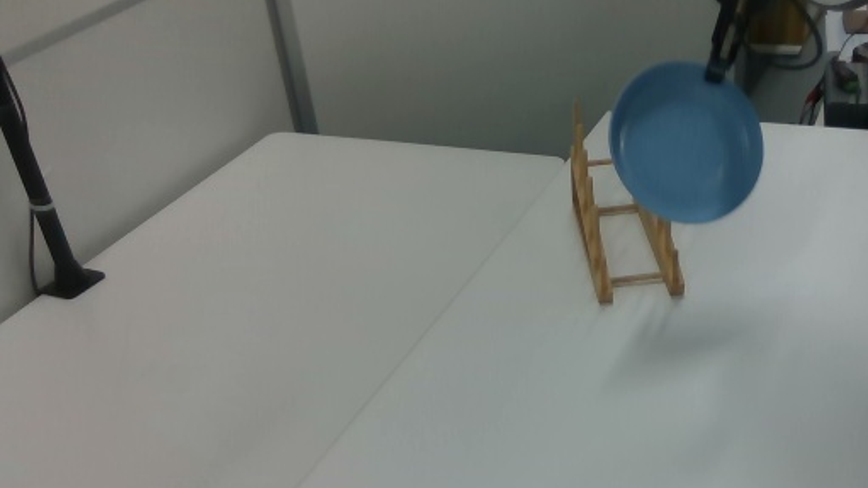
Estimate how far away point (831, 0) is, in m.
0.95
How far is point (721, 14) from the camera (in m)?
1.15
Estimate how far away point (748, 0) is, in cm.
110.5
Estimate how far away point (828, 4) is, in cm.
95.9
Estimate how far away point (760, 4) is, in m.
1.11
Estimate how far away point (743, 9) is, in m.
1.11
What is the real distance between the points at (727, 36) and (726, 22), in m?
0.01
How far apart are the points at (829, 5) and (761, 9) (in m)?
0.17
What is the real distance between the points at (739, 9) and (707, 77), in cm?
13.6
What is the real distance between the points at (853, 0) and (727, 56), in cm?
21.2
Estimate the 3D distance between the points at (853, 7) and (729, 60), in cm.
20.0
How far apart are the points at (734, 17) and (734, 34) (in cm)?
2.2
